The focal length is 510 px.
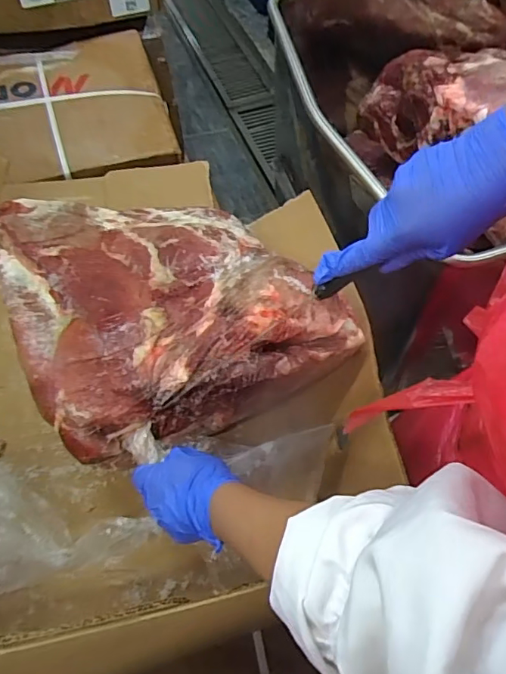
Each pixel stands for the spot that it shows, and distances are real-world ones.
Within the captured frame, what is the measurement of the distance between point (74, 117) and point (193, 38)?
1.297 m

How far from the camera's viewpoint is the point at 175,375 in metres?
0.506

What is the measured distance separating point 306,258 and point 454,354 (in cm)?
39.2

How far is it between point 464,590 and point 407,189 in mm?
270

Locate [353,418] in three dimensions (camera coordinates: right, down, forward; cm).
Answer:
(7.3, 5.9, 36.0)

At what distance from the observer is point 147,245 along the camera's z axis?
25.62 inches

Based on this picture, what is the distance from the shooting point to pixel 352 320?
56.4 centimetres

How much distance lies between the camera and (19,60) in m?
0.996

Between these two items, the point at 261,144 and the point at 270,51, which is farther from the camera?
the point at 270,51

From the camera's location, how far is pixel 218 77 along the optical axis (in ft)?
6.216

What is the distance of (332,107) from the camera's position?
1.243 meters

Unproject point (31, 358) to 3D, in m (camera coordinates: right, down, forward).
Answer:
(-0.229, 0.023, 0.535)

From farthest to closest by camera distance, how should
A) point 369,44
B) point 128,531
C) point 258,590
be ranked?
point 369,44 > point 128,531 > point 258,590

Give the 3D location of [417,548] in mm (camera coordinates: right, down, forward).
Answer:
(62, 80, 187)

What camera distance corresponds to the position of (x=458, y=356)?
0.984 meters

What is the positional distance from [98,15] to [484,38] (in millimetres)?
862

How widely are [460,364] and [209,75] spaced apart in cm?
146.5

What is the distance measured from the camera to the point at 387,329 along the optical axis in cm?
98.3

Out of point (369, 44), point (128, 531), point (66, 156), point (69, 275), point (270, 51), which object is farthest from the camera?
point (270, 51)

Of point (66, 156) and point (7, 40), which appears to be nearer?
point (66, 156)

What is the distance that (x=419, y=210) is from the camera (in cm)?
34.5

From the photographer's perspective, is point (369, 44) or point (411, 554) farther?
point (369, 44)

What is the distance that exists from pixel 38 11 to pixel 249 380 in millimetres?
923
